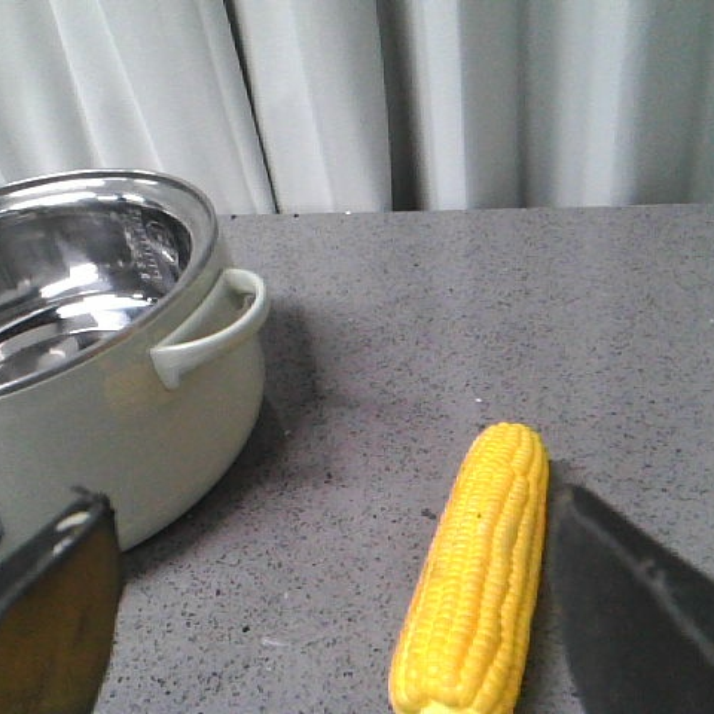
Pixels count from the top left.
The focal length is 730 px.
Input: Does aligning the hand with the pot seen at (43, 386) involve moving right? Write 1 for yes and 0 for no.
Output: 0
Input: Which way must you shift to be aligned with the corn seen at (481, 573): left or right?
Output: right
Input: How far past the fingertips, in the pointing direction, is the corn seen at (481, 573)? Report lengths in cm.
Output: 14.5 cm
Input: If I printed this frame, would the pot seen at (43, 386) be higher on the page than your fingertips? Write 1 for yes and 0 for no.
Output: 1
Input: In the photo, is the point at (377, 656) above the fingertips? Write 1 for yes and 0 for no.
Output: 0
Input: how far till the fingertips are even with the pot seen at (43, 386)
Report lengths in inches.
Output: 7.3 in
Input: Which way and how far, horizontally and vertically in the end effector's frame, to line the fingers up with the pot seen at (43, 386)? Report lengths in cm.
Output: left 11.9 cm, down 5.5 cm
